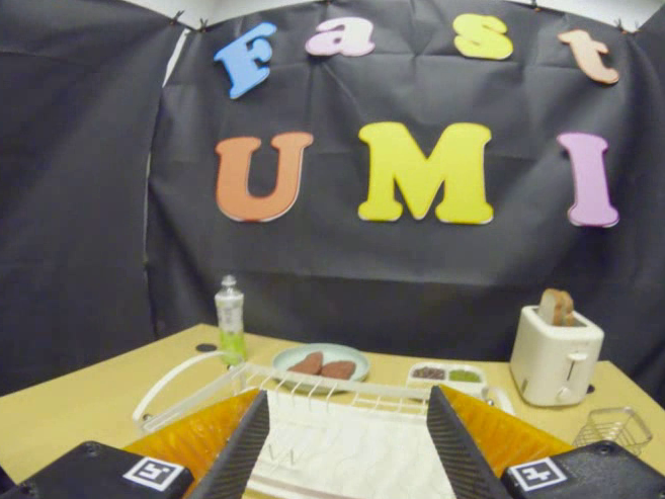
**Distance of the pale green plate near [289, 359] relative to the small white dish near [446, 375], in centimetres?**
32.8 cm

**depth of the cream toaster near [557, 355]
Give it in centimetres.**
39.8 cm

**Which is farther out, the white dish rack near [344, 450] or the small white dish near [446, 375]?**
The small white dish

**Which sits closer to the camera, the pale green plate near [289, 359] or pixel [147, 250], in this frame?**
The pale green plate near [289, 359]

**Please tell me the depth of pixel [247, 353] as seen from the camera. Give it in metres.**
0.693 m

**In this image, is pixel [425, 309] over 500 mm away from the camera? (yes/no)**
Yes

